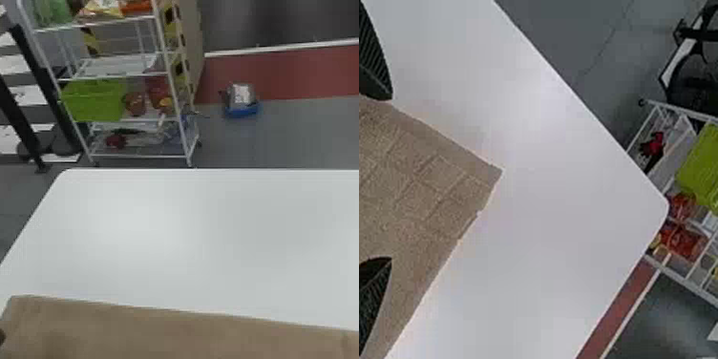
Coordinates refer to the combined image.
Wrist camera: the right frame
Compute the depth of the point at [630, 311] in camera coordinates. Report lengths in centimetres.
294 cm or so.
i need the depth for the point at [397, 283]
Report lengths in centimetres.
That's 27 cm.
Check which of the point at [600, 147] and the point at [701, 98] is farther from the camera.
Looks like the point at [701, 98].
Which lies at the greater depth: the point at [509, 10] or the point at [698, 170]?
The point at [698, 170] sits farther back.
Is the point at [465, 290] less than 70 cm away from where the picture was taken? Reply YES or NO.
YES
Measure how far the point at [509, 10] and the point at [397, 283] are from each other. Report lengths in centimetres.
They're about 109 cm apart.
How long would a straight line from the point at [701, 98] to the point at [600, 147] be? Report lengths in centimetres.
Estimated: 199 cm.
